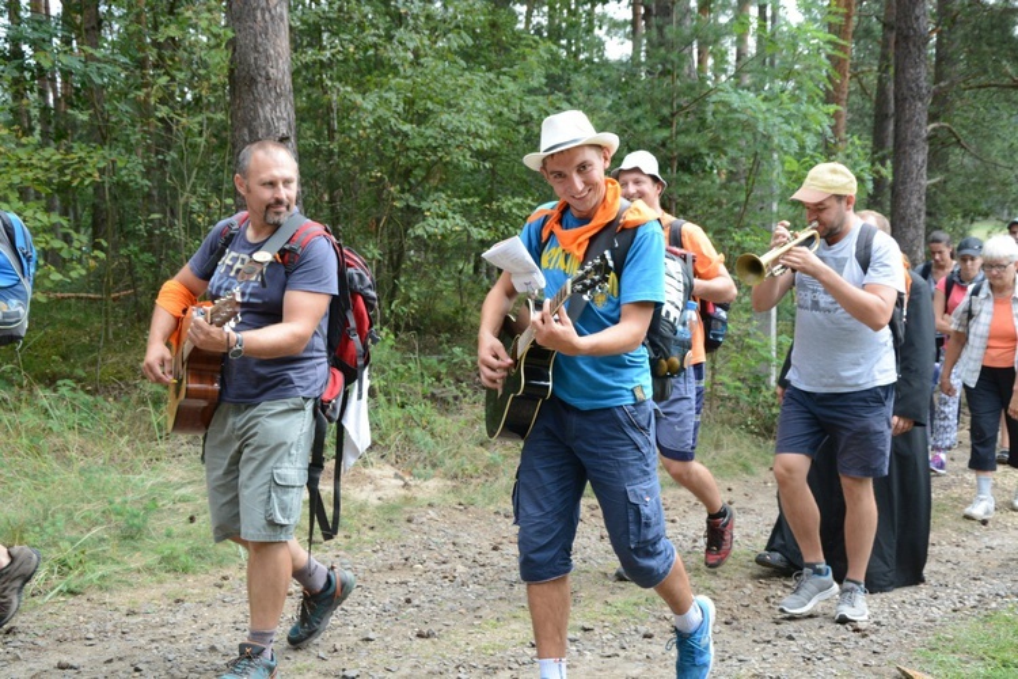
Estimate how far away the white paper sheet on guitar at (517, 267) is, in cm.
334.0
